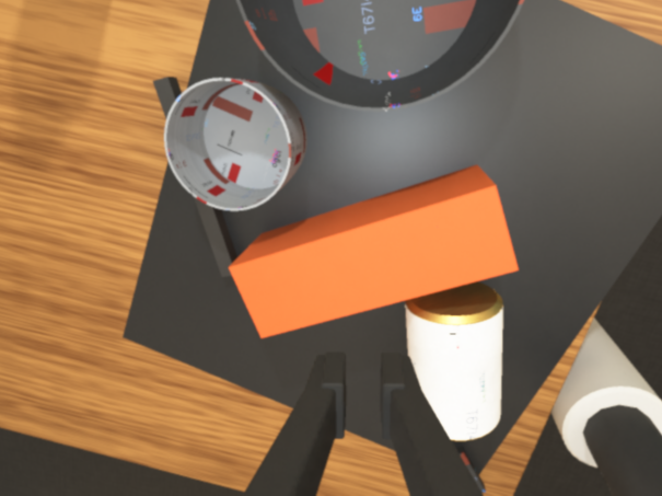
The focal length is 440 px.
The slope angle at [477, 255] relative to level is 0 degrees.
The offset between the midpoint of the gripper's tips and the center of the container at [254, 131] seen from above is 12.2 cm.
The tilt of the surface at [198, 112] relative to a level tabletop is 87 degrees.
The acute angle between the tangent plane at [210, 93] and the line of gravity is 3 degrees.
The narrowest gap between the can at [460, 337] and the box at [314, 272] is 1.7 cm.
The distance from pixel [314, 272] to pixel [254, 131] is 12.6 cm.
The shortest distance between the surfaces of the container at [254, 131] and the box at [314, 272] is 3.3 cm.
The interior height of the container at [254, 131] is 5.5 cm.
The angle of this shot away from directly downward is 23 degrees.
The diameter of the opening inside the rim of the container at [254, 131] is 8.6 cm.
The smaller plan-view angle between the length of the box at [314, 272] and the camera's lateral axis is 21 degrees.
